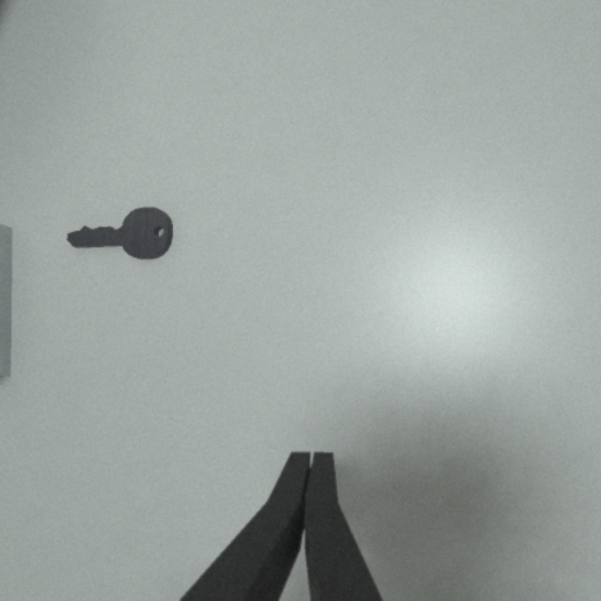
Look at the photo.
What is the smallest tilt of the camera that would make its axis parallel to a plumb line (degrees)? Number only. 17
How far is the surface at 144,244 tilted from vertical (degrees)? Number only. 90
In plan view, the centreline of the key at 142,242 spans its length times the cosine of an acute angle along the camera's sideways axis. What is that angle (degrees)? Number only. 1
